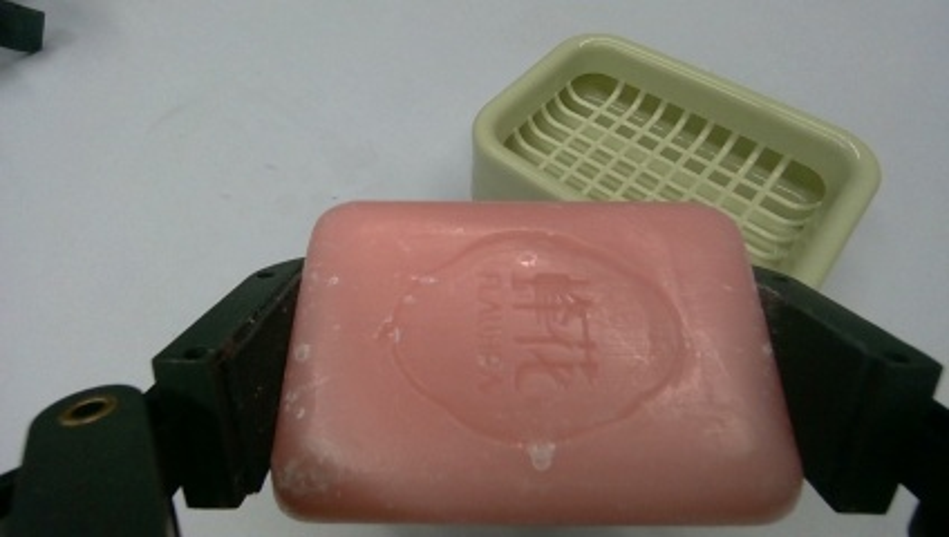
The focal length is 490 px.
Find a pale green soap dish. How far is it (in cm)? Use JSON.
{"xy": [618, 126], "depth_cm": 19.2}
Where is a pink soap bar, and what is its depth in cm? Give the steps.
Location: (531, 383)
Endpoints: (287, 363), (773, 363)
Apparent size = 773 - 287 = 486 px
Actual size ≈ 7.2 cm
Distance = focal length * actual size / apparent size = 490 * 7.2 / 486 = 7.3 cm
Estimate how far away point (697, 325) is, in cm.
7.3
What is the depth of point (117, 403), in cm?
6.1
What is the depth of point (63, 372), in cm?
16.7
